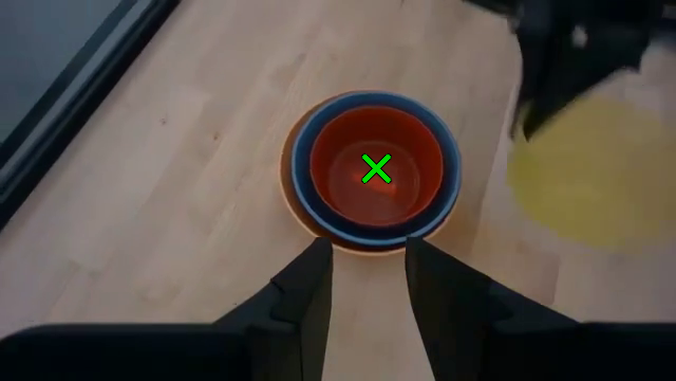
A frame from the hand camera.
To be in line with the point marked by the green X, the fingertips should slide 28 millimeters to the right.
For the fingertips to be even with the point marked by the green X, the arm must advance 260 millimeters.
